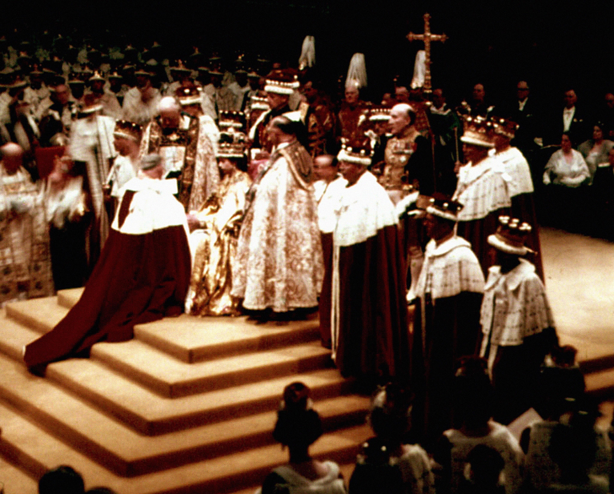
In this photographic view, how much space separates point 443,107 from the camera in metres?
12.6

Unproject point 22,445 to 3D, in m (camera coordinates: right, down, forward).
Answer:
(-2.22, 1.55, 7.39)

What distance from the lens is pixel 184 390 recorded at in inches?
288

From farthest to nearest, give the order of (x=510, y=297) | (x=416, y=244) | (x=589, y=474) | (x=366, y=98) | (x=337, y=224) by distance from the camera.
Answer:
(x=366, y=98)
(x=416, y=244)
(x=337, y=224)
(x=510, y=297)
(x=589, y=474)

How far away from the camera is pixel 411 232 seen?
9.01m

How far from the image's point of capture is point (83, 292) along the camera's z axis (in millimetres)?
8703

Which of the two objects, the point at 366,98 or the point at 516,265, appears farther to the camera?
the point at 366,98

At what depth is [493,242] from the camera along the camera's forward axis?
6.41 metres

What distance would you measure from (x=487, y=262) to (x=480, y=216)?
434 mm

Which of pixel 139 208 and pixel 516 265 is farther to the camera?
pixel 139 208

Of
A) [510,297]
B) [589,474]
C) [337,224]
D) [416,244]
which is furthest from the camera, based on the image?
[416,244]

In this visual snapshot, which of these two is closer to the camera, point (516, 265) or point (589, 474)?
point (589, 474)

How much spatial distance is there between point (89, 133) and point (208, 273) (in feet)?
11.0

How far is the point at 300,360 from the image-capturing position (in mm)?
7781

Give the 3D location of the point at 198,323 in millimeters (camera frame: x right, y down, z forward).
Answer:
(-964, 680, 8391)

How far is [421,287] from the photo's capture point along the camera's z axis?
6.86 m

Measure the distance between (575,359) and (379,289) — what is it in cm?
221

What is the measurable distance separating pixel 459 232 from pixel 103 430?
3681 millimetres

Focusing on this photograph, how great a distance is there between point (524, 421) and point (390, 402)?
5.78ft

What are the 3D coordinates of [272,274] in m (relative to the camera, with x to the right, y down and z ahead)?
(-0.29, 0.24, 8.16)

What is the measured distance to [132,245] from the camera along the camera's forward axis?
8516 mm

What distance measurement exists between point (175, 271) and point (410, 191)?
232 centimetres

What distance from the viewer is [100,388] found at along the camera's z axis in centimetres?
760
